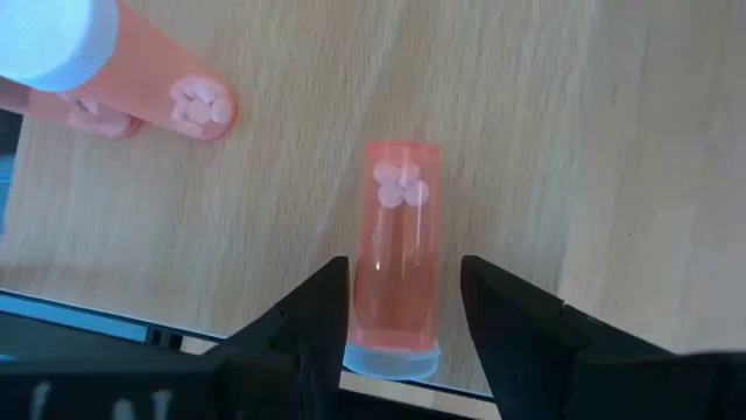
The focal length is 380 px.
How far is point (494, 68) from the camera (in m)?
0.114
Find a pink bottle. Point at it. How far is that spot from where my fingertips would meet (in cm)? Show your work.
Where the fingertips would meet: at (407, 273), depth ≈ 10.9 cm
Pink bottle: at (396, 244), depth ≈ 10.7 cm
Forward = object depth − fingertip depth = 10.7 − 10.9 = -0.2 cm
Right of the fingertips ≈ -0.3 cm
Down from the fingertips ≈ -0.8 cm
Total distance = √(forward² + right² + down²) = √((-0.2)² + (-0.3)² + (-0.8)²) = 0.9 cm
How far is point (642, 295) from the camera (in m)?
0.239
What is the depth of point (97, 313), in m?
0.126
